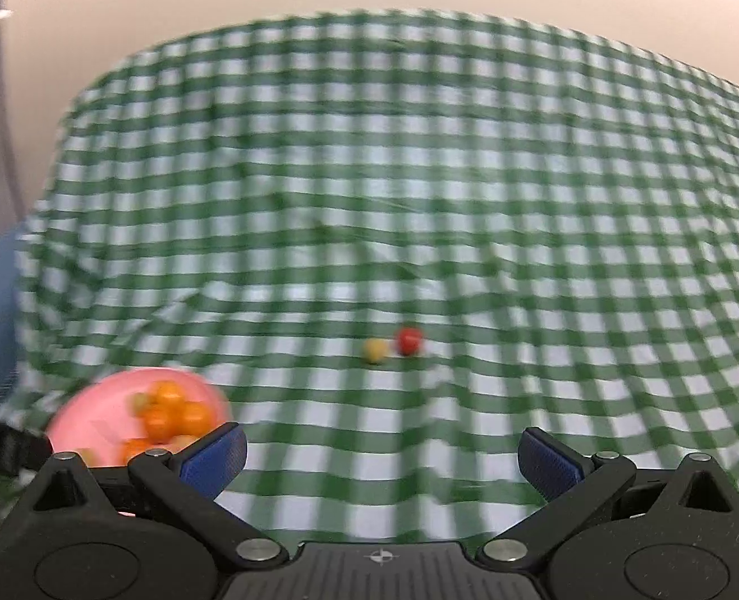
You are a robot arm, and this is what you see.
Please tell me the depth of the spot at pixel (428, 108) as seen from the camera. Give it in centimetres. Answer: ~64.3 centimetres.
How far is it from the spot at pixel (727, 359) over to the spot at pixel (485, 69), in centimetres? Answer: ~59.2 centimetres.
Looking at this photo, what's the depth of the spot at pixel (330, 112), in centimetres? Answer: ~63.8 centimetres.
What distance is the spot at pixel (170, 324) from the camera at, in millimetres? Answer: ~524 millimetres.
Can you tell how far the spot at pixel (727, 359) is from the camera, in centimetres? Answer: ~39.1 centimetres.
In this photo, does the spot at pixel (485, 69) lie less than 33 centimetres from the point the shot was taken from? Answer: No.
